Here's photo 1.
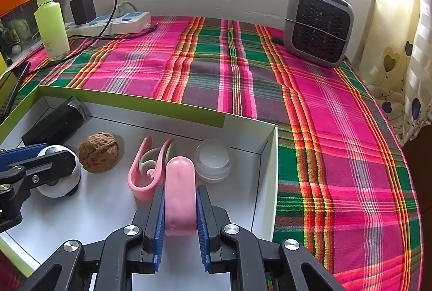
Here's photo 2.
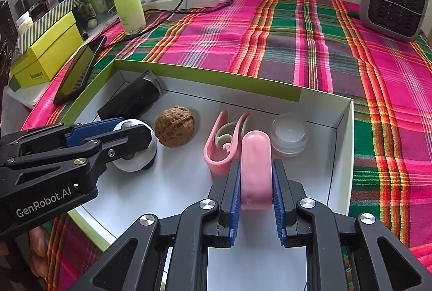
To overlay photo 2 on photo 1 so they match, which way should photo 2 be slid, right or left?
Left.
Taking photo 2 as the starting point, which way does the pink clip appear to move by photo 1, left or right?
Left.
